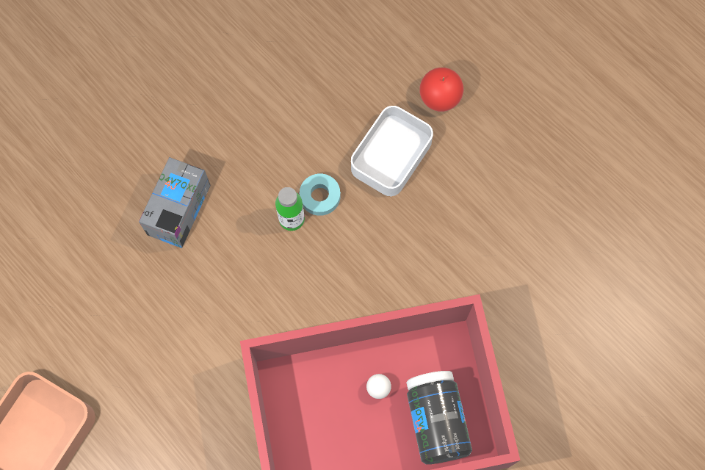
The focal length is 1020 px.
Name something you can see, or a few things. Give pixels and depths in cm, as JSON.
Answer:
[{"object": "ball", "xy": [378, 386], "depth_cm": 163.5}]

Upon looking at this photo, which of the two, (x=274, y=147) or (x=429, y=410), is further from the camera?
(x=274, y=147)

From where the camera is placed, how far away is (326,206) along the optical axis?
175.3 cm

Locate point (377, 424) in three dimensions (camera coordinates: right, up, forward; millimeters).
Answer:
(40, -307, 1656)

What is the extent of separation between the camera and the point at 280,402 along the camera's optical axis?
1667 millimetres

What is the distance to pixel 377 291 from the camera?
67.98 inches

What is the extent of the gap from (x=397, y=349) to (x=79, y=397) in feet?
1.728

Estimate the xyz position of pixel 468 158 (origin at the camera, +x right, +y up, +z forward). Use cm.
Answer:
(20.5, 13.4, 180.0)

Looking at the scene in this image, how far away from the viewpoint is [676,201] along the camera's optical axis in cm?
177.4

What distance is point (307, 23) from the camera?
6.175 ft

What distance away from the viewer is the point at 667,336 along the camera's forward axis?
1.701 m

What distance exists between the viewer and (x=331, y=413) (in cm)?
166.2

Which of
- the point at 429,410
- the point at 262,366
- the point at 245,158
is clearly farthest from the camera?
the point at 245,158

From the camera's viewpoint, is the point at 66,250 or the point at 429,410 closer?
the point at 429,410

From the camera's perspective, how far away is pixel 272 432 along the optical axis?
165.3 cm

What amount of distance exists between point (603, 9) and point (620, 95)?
0.569 ft

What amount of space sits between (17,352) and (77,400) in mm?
156

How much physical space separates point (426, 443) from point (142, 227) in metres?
0.588
